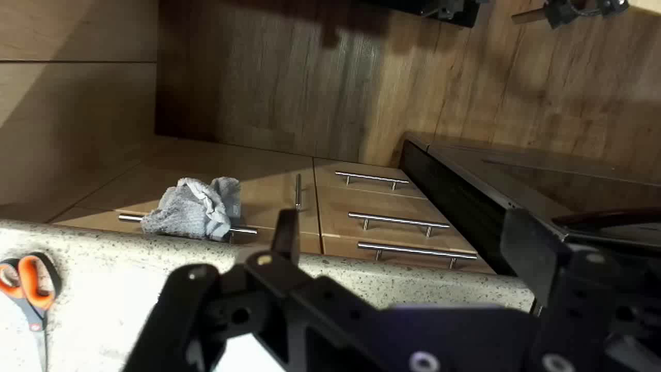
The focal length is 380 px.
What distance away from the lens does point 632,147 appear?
57.07 inches

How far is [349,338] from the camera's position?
0.078 meters

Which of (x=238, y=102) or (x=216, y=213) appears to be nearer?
(x=216, y=213)

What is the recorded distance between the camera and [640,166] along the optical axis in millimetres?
1476

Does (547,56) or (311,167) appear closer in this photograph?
(311,167)

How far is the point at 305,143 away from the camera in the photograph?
1338 millimetres

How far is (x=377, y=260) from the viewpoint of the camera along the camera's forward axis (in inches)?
23.47

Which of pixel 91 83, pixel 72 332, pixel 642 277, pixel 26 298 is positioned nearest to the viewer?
pixel 642 277

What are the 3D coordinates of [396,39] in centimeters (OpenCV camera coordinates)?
(21.3, -49.4, 126.9)

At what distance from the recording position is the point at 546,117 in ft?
4.529

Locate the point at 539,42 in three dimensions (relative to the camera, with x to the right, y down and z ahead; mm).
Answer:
(709, -496, 1302)

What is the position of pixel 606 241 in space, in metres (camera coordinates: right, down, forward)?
(0.377, 0.076, 0.524)

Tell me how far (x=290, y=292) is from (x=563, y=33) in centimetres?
154.8

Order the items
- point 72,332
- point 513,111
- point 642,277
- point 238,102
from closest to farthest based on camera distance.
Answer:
point 642,277, point 72,332, point 238,102, point 513,111

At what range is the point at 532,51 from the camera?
1.309 m

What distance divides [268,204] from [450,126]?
850mm

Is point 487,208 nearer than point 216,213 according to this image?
No

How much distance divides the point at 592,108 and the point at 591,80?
0.101 meters

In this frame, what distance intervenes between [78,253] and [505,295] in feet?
1.926

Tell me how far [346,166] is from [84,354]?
0.848 meters

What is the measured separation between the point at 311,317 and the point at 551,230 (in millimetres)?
567

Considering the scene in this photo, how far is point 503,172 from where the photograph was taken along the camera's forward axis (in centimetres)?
88.8

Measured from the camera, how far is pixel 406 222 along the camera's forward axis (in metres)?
0.746
